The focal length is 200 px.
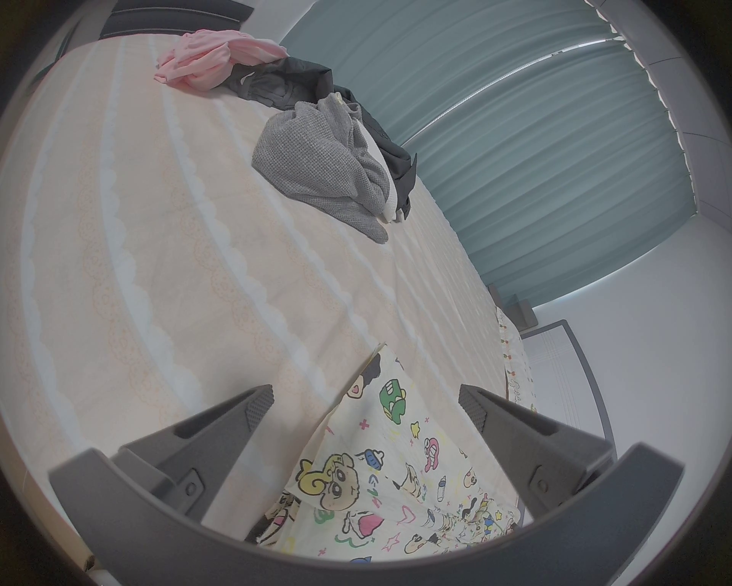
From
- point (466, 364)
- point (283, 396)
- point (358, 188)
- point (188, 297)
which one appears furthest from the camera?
point (466, 364)

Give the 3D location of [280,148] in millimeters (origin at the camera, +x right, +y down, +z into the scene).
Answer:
(-92, -157, 176)

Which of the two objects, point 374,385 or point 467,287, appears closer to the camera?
point 374,385

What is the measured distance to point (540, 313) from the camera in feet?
4.125

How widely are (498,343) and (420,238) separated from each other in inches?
27.16

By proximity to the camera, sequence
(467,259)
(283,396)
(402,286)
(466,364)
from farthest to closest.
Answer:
(467,259) → (466,364) → (402,286) → (283,396)

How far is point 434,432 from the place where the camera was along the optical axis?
226 mm

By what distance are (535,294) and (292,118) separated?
1922 millimetres

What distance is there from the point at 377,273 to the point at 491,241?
1413 millimetres

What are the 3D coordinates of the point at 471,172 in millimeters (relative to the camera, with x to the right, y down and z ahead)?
(723, -814, 1108)

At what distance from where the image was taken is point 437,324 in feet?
1.181

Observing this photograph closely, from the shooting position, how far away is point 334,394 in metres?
0.157

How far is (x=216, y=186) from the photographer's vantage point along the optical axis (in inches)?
5.75

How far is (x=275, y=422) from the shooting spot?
114 millimetres

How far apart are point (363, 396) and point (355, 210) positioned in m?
0.245

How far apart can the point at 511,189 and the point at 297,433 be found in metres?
1.609

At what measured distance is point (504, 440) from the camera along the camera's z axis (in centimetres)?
5.3

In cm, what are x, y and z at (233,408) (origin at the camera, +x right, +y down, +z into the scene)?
(-5.2, 4.6, 6.3)

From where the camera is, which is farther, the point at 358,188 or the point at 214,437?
the point at 358,188

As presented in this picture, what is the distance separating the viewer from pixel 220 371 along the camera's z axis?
104mm

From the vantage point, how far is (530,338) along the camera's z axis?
3.722ft

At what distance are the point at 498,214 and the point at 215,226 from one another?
157.0cm

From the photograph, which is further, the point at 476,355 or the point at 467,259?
the point at 467,259
